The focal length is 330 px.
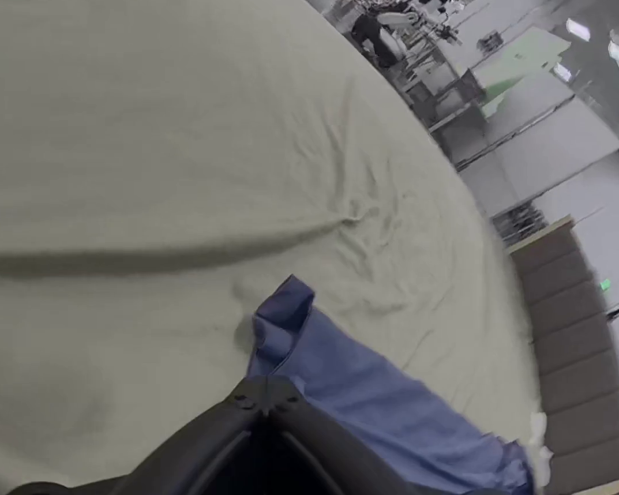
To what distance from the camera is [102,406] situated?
12.0 centimetres

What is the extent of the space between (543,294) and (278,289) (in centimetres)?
143.5

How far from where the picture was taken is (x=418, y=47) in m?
3.784

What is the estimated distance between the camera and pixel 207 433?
0.232 ft

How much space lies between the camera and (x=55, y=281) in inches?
4.90

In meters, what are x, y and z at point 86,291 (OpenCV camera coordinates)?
(-0.109, 0.023, 0.135)

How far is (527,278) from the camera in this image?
4.274ft

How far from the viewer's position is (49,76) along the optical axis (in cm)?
15.5

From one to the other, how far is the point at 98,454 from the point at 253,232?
0.176 m

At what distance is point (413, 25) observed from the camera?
3272 mm

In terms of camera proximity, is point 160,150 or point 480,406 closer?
point 160,150

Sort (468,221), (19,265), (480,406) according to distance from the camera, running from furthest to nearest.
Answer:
(468,221)
(480,406)
(19,265)

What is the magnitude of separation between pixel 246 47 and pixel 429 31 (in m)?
4.131

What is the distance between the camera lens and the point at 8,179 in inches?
4.65

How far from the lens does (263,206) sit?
10.11 inches

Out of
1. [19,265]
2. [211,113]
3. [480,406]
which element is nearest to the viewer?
[19,265]

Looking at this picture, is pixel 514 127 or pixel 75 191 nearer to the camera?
pixel 75 191

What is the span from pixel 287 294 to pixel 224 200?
81 mm

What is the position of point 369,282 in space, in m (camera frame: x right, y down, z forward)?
(0.062, 0.036, 0.332)

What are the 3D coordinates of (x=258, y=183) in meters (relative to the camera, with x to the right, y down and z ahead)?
(-0.042, -0.053, 0.265)

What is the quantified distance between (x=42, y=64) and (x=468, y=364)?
62.3cm

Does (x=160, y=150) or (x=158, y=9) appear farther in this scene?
(x=158, y=9)

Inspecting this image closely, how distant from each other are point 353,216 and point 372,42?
3.870 m
